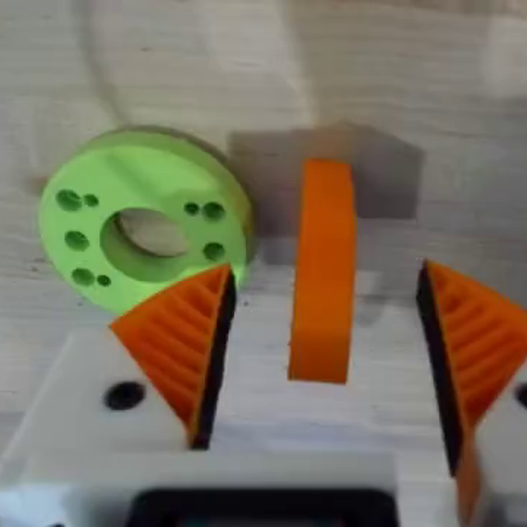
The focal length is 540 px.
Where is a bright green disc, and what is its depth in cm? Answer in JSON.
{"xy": [136, 169], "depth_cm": 20.6}
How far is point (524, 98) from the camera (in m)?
0.210
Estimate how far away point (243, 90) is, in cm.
20.9
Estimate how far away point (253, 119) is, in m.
0.216
